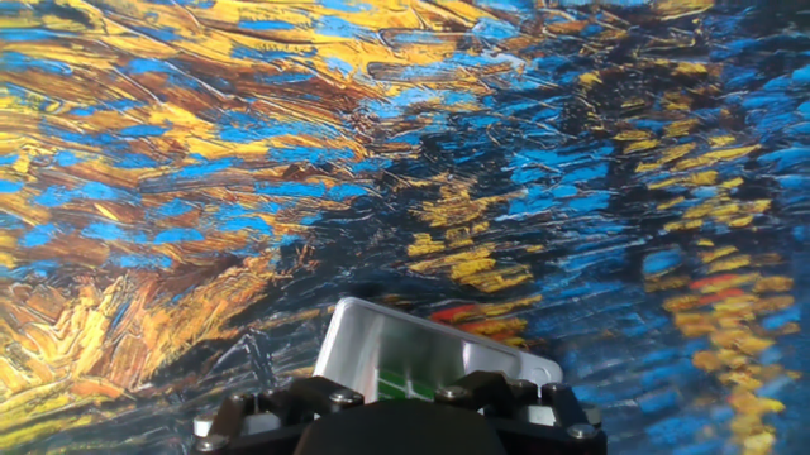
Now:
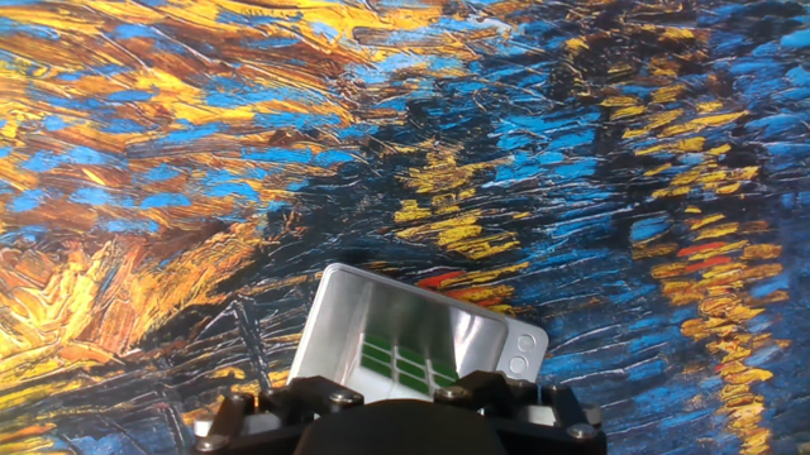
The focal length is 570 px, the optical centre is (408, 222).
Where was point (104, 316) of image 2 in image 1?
[115, 351]
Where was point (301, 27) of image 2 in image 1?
[316, 62]
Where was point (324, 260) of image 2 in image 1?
[337, 294]
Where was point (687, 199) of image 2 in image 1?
[700, 232]
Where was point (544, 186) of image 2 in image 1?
[558, 219]
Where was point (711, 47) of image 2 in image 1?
[724, 81]
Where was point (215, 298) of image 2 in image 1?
[227, 333]
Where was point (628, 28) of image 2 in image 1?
[641, 62]
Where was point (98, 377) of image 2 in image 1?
[108, 412]
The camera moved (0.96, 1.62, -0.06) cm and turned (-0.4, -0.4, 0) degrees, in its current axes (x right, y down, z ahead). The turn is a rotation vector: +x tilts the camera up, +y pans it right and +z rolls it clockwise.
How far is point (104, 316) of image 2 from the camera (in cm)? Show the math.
Same point in image 1: (115, 351)
Lens distortion: small
Corrected for the turn = (115, 351) rotated by (0.4, 0.4, 0) degrees = (120, 346)
Shift in y = 346 - 316 = 30 px
Pixels from centre = 346 - 222 = 124 px
Depth = (focal length * move down - pixels from centre * move ahead) / shift = (570 * 1.62 - 124 * (-0.06)) / 30 = (923.4 - (-7.44)) / 30 = 930.84 / 30 = 31.0 cm
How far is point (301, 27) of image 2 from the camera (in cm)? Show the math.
Same point in image 1: (316, 62)
Lens distortion: small
Corrected for the turn = (316, 62) rotated by (0.4, 0.4, 0) degrees = (320, 58)
Shift in y = 58 - 27 = 31 px
Pixels from centre = 58 - 222 = -164 px
Depth = (focal length * move down - pixels from centre * move ahead) / shift = (570 * 1.62 - (-164) * (-0.06)) / 31 = (923.4 - 9.84) / 31 = 913.56 / 31 = 29.5 cm
